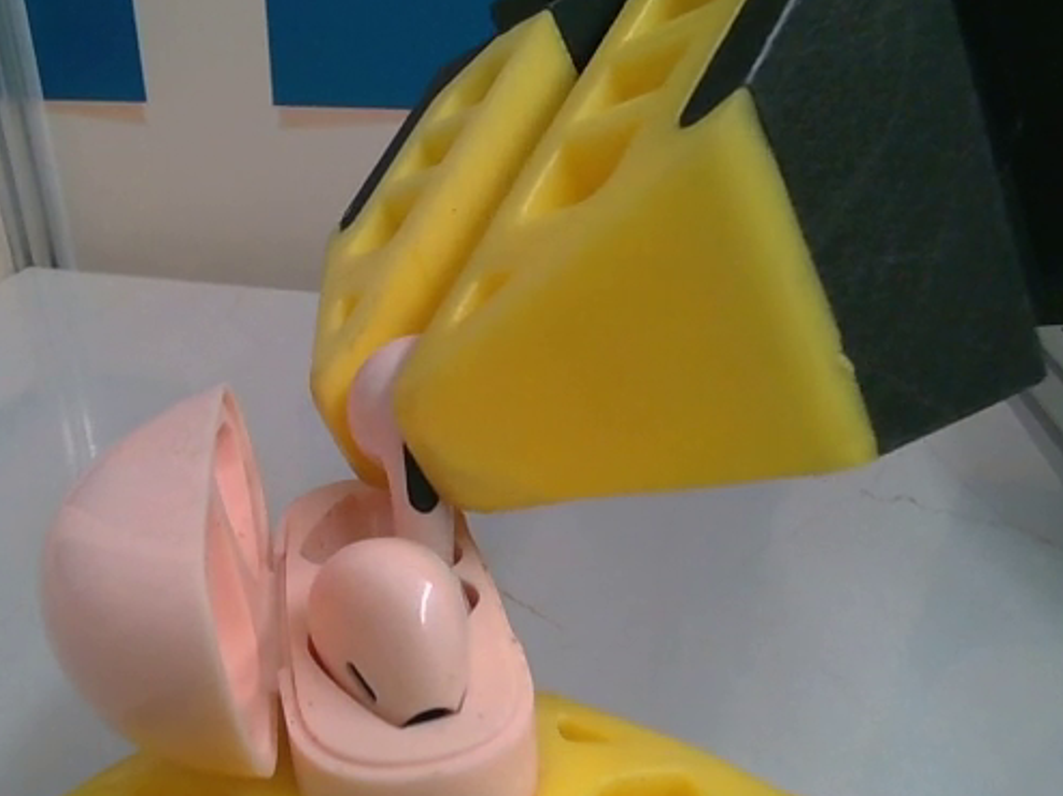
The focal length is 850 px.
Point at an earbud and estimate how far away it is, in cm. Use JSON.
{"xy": [386, 605], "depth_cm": 7.0}
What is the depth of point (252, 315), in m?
0.609
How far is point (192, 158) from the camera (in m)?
0.696
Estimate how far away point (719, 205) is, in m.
0.065
